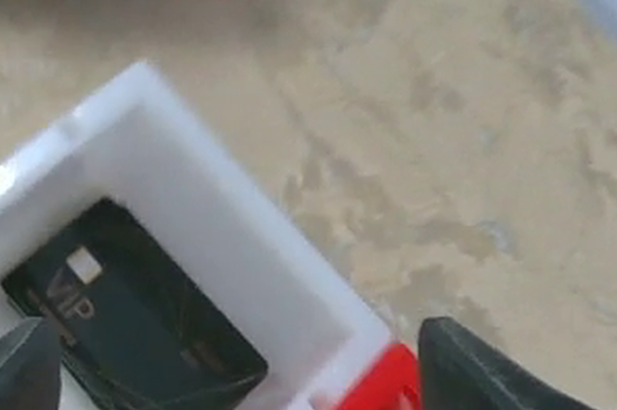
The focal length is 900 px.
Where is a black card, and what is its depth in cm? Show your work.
Location: (135, 332)
Opposite edges: (78, 382), (193, 281)
Apparent size = √((193 − 78)² + (382 − 281)²) = 153 px
Actual size ≈ 5.6 cm
Depth = focal length × actual size / apparent size = 900 × 5.6 / 153 = 32.9 cm
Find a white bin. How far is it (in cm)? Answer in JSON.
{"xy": [224, 177], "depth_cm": 28.2}
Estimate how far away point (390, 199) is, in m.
0.391
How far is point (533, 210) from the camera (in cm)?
41.2
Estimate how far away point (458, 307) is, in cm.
38.5
